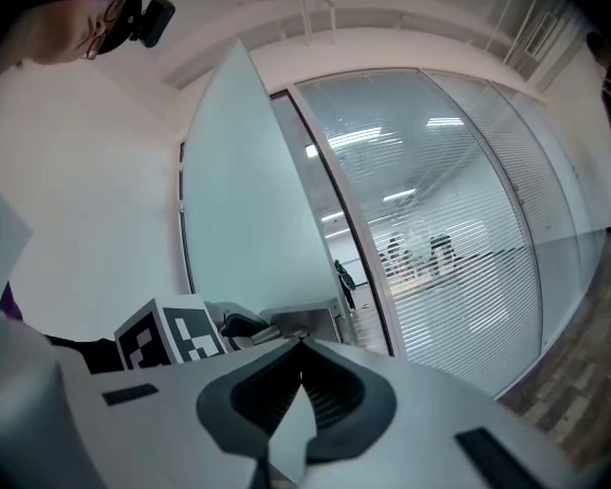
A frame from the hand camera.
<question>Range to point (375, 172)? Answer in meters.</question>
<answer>Estimated at 0.724 meters.</answer>
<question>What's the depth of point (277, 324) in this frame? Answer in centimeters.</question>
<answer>Roughly 25.6 centimeters from the viewpoint.</answer>
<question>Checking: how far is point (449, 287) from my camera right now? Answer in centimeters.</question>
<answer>Looks like 58.2 centimeters.</answer>
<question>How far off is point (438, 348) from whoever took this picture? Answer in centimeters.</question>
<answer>Its depth is about 53.8 centimeters.</answer>
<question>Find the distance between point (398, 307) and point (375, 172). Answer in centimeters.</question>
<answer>Just about 62.4 centimeters.</answer>
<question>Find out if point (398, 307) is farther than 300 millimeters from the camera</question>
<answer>yes</answer>
